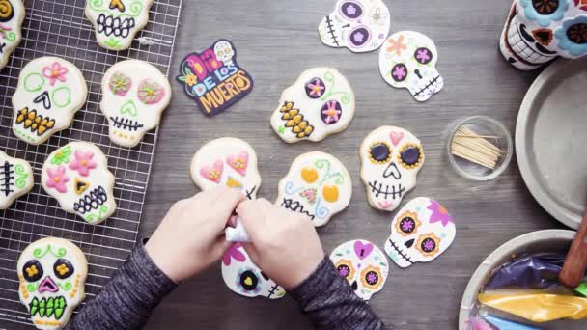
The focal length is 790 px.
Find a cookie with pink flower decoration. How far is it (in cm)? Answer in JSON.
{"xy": [46, 98], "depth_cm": 82.1}
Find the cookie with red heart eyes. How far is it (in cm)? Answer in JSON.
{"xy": [227, 166], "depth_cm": 83.1}
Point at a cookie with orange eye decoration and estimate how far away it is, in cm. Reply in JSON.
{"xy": [316, 187], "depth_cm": 83.6}
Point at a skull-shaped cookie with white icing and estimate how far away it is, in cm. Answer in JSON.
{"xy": [133, 100], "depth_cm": 82.7}
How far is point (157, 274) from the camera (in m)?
0.734
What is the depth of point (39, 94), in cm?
82.1
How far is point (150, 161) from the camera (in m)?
0.834
